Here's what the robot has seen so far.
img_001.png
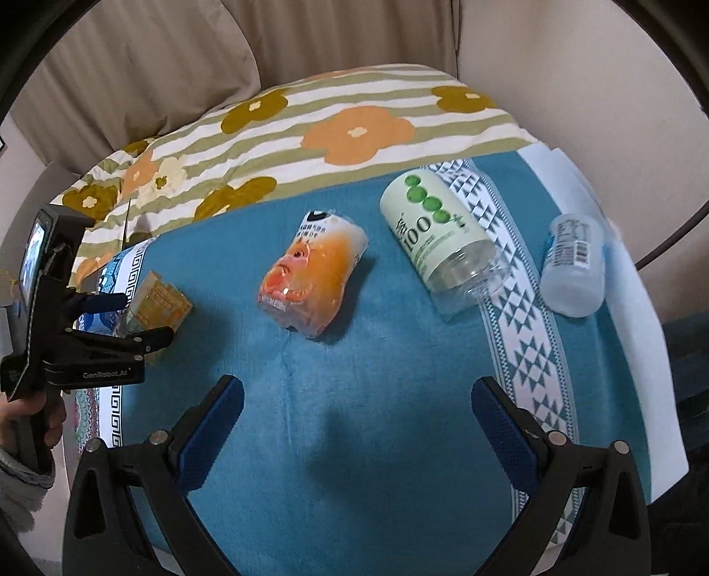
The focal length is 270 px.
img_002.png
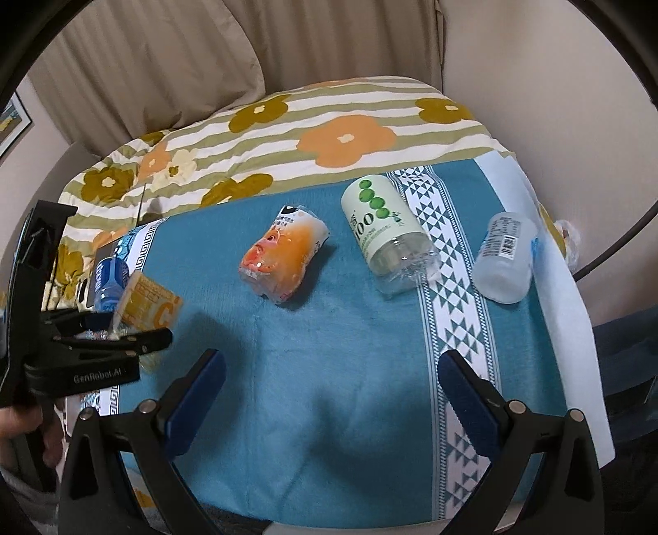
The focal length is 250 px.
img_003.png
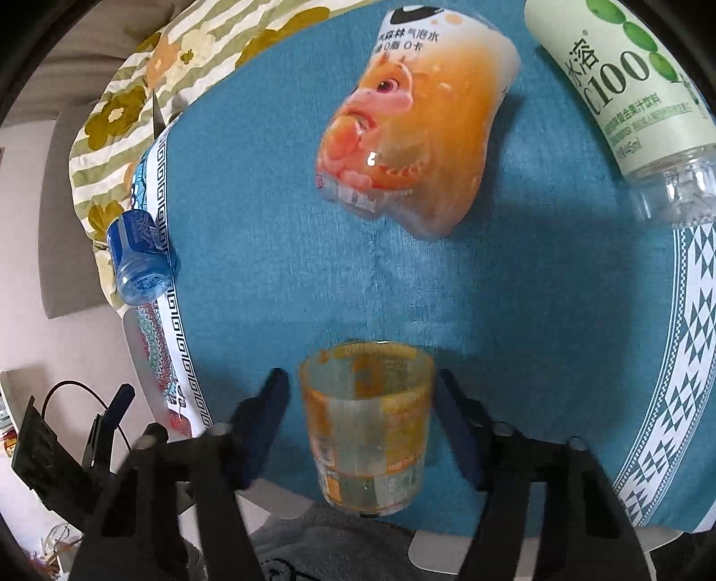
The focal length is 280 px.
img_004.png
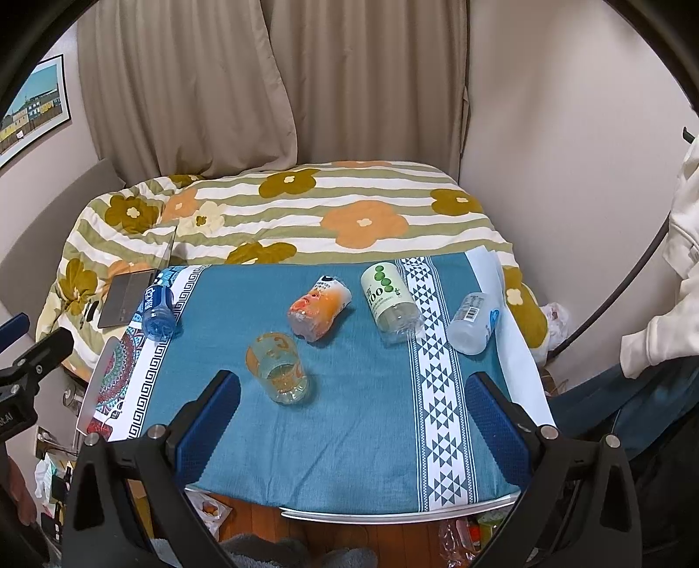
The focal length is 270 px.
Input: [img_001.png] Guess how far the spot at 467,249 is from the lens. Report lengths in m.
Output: 0.164 metres
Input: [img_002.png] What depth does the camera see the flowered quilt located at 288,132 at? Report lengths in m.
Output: 0.717 metres
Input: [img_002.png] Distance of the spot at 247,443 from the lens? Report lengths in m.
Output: 0.193 metres
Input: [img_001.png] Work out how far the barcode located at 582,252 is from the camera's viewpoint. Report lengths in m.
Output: 0.149 metres
